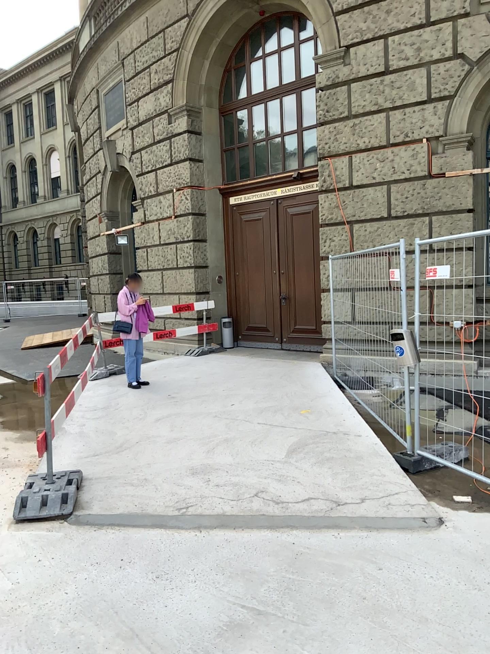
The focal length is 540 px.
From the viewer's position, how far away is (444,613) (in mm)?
2584

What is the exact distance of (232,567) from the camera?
3.04 meters

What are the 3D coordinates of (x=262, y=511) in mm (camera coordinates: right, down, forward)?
(117, 1289, 3773)

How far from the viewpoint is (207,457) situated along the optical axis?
484 centimetres

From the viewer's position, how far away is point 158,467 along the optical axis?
15.1ft

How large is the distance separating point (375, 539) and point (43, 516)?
87.2 inches

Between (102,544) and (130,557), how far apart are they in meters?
0.28

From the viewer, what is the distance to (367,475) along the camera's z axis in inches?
171

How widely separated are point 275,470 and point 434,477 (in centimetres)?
129

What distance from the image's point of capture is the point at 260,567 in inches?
119

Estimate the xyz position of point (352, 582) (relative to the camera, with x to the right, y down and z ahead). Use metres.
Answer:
(0.56, 1.36, 2.87)

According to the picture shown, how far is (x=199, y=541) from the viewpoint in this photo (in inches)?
134

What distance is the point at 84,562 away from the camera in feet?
10.3

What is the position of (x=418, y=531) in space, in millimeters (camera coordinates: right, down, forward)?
(1097, 1310, 3455)

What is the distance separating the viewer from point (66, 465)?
15.4 ft
